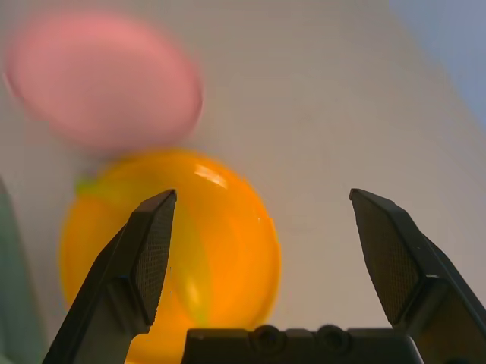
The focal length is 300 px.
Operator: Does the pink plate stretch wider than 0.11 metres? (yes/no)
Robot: yes
